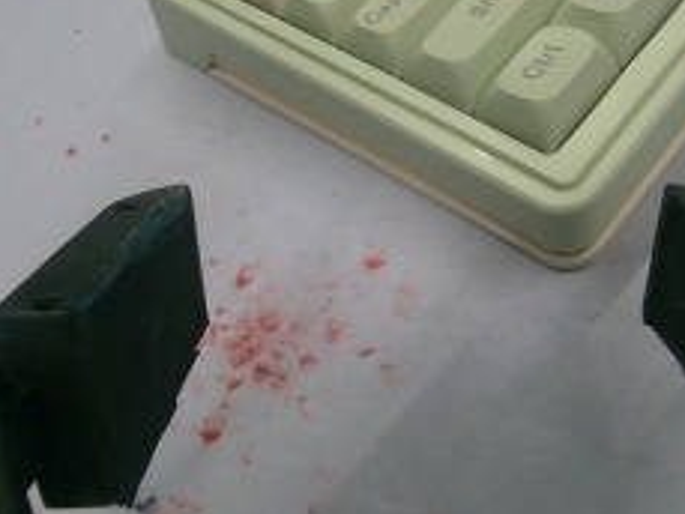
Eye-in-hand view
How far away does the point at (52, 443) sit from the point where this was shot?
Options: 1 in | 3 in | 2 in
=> 3 in
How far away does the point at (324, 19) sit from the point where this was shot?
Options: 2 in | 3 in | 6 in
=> 6 in
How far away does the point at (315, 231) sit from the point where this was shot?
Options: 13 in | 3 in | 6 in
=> 6 in
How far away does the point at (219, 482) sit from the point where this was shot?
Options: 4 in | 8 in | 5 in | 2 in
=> 5 in
